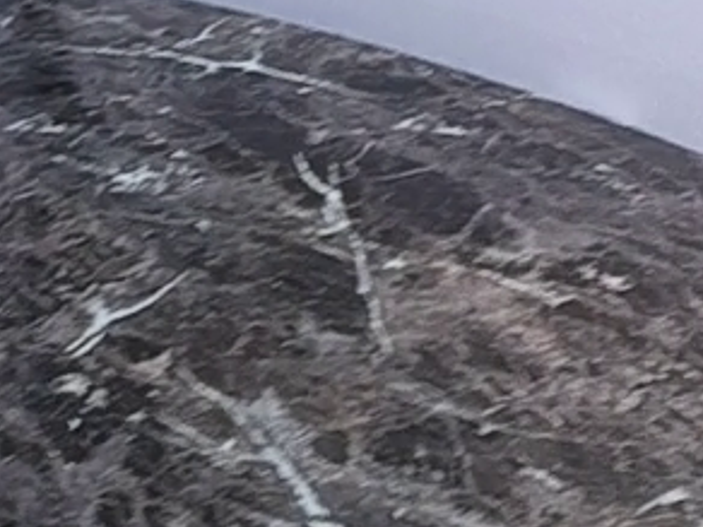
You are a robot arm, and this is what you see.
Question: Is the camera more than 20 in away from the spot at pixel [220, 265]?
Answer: No.

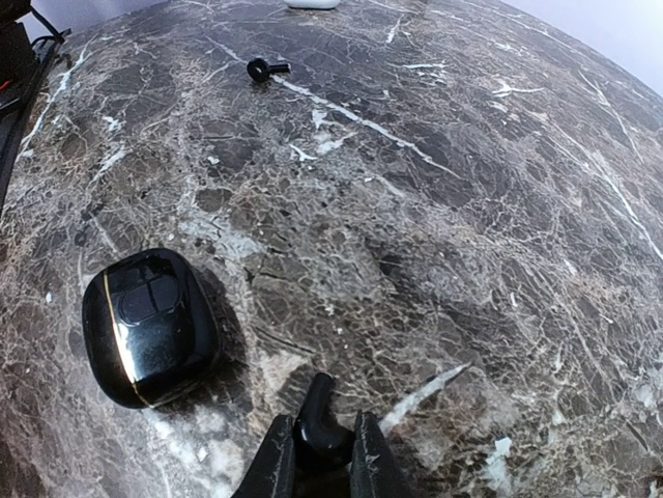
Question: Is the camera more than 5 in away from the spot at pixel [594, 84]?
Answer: Yes.

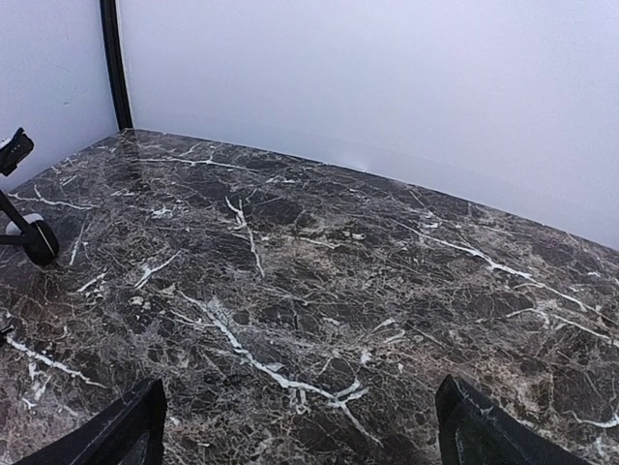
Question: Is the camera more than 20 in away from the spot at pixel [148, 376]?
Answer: No.

